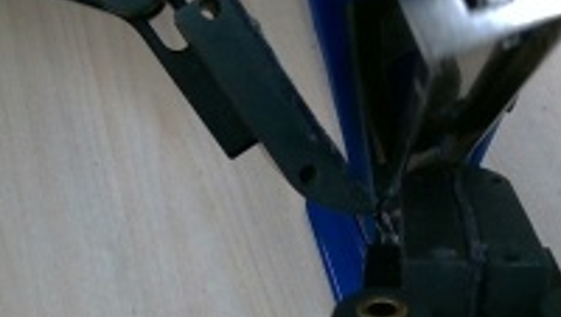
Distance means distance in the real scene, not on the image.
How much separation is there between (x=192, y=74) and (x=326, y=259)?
3.09 inches

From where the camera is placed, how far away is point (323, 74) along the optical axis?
7.71 inches

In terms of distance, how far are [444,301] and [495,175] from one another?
0.033 meters

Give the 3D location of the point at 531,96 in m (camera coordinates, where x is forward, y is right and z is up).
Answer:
(0.179, 0.077, 0.019)

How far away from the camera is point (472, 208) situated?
3.40 inches

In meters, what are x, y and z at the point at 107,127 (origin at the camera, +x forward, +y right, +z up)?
(0.203, -0.052, 0.009)

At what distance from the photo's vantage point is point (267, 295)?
171 millimetres

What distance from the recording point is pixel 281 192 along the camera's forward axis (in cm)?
18.3

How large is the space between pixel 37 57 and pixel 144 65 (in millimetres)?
36

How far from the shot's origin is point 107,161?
7.79 inches

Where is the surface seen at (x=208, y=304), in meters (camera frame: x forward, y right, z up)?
(0.174, -0.019, -0.040)

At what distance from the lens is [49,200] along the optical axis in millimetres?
196

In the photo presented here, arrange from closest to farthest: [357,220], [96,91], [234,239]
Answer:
[357,220], [234,239], [96,91]

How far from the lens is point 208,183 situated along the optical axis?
0.188 meters

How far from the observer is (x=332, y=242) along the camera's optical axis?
162 millimetres

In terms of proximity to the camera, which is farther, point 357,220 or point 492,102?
point 357,220

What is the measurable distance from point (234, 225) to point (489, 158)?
0.077 m

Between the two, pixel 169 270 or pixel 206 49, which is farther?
pixel 169 270

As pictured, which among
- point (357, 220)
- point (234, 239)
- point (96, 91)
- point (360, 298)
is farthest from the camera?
point (96, 91)

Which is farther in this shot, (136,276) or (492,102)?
(136,276)

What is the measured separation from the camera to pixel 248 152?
0.623ft

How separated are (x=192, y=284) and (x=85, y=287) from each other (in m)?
0.030
